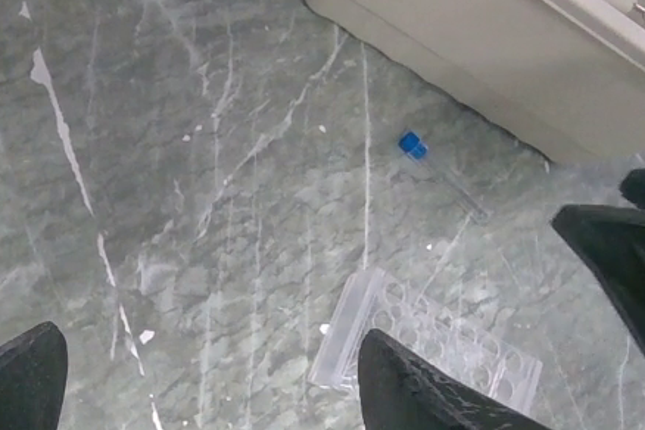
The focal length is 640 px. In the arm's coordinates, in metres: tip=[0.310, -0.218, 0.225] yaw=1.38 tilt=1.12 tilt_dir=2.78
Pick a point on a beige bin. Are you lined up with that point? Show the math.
Beige bin: pixel (604, 75)
Where the gripper would land if it went straight down: (94, 370)
Gap right in the image ≈ 0.260 m
Gap up in the image ≈ 0.166 m
Image right, in the arm's axes = (cos(yaw), sin(yaw)) = (cos(1.38), sin(1.38)) = (0.190, 0.982)
Image up, in the arm's axes = (-sin(yaw), cos(yaw)) = (-0.982, 0.190)
Move = gap right × image right + gap up × image up = 0.260 × (0.190, 0.982) + 0.166 × (-0.982, 0.190) = (-0.114, 0.287) m
New position = tip + move = (0.310, -0.218) + (-0.114, 0.287) = (0.196, 0.069) m
Distance to move = √((-0.114)² + 0.287²) = 0.309 m
Lined up (within 0.02 m)? 0.309 ≥ 0.02, so no
